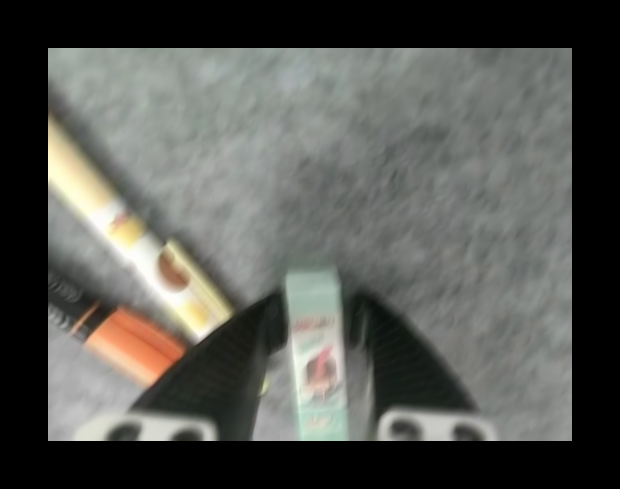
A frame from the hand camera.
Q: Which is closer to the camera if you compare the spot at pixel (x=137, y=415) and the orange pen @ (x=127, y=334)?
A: the spot at pixel (x=137, y=415)
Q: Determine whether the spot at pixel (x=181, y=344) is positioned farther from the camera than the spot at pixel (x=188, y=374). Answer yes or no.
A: yes
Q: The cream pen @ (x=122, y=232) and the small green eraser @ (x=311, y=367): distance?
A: 7 cm
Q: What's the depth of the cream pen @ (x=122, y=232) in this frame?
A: 11 cm
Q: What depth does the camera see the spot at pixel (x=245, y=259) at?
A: 12 cm
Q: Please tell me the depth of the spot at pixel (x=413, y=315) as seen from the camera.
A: 12 cm
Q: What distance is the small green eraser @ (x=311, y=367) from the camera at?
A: 11 cm
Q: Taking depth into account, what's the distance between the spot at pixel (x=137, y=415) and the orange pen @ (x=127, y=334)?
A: 6 cm
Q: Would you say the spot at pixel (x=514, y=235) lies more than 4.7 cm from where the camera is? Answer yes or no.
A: yes
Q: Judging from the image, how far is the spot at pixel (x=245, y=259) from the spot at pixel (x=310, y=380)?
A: 4 cm
